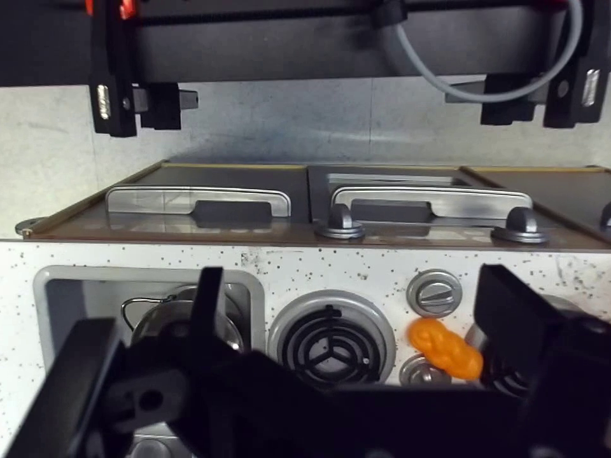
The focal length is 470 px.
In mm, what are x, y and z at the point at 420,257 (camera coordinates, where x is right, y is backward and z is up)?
(115, -478, -29)

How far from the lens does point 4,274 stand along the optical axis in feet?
1.612

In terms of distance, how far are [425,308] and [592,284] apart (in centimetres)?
16.3

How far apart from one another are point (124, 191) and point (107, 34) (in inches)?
14.20

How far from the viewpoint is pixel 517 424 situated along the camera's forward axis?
0.254 ft

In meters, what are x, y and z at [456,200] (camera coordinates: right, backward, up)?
(0.190, -0.608, 0.037)

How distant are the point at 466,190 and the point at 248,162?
55.8 centimetres

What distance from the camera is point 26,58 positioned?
1.025 ft

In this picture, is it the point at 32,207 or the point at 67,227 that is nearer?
the point at 67,227

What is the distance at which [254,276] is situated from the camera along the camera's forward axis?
48.4 centimetres

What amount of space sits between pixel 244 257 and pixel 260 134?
1.977ft

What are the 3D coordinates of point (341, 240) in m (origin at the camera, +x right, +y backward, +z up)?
(0.037, -0.496, -0.012)

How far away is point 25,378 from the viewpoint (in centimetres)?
52.9

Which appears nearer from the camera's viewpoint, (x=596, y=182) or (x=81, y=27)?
(x=81, y=27)

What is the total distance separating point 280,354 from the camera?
1.644 ft

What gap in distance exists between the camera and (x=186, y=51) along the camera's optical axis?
0.306 metres

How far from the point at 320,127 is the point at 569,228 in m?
0.587

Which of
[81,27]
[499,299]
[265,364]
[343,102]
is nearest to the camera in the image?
[265,364]

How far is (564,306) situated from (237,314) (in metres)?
0.329

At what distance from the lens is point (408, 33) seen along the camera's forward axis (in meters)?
0.300

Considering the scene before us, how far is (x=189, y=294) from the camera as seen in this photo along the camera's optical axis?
50.8cm

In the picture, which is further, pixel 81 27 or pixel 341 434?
pixel 81 27

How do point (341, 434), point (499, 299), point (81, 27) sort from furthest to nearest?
point (81, 27)
point (499, 299)
point (341, 434)
